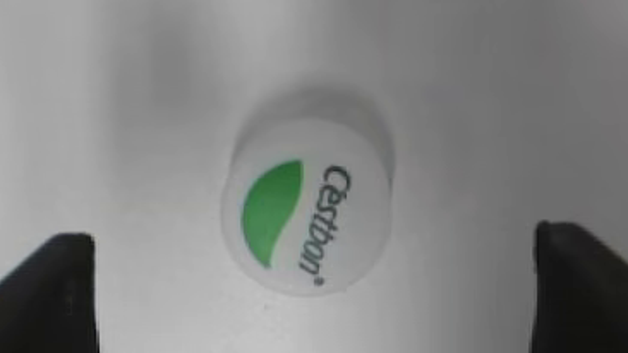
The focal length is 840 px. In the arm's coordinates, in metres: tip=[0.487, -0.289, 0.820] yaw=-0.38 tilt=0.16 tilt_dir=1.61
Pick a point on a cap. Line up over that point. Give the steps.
Cap: pixel (304, 206)
Spot straight below the gripper: (322, 216)
Offset right in the picture ≈ -0.003 m
Offset up in the picture ≈ 0.002 m
Picture right, in the arm's axes = (cos(yaw), sin(yaw)) = (cos(-0.38), sin(-0.38)) = (0.929, -0.371)
Picture up, in the arm's axes = (-sin(yaw), cos(yaw)) = (0.371, 0.929)
Move = offset right × picture right + offset up × picture up = -0.003 × (0.929, -0.371) + 0.002 × (0.371, 0.929) = (-0.002, 0.003) m
Target = tip + move = (0.487, -0.289) + (-0.002, 0.003) = (0.485, -0.286) m
Distance to move = √((-0.002)² + 0.003²) = 0.004 m
Lined up before moving (within 0.02 m)? 0.004 < 0.02, so yes
